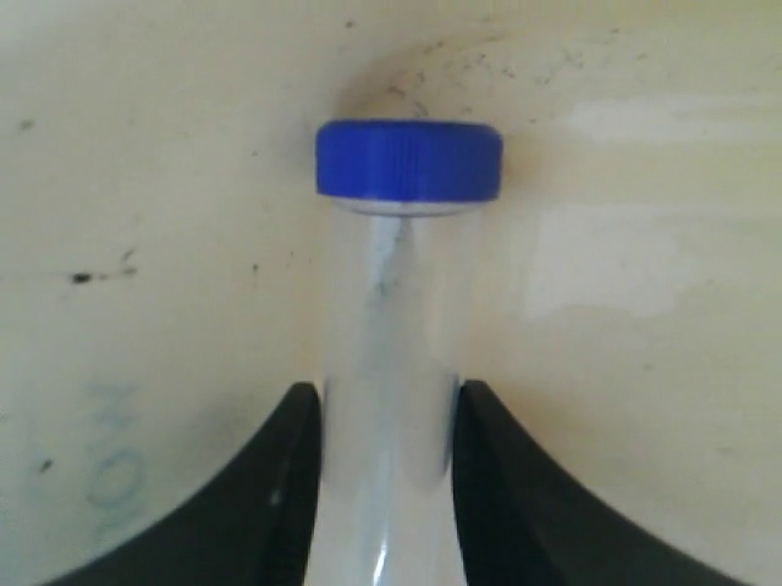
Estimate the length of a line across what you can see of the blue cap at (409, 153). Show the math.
Real size ≈ 1.3 cm
Edges: (409, 120), (409, 202)
Size in pixels = 202 - 120 = 82 px
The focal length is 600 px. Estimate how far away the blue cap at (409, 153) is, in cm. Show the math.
Depth = focal length · real size / size in pixels = 600 · 1.3 / 82 = 9.5 cm
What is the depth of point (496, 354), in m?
0.12
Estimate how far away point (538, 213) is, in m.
0.12
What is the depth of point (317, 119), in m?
0.11
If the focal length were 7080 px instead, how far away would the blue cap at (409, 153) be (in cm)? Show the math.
Depth = focal length · real size / size in pixels = 7080 · 1.3 / 82 = 112.2 cm
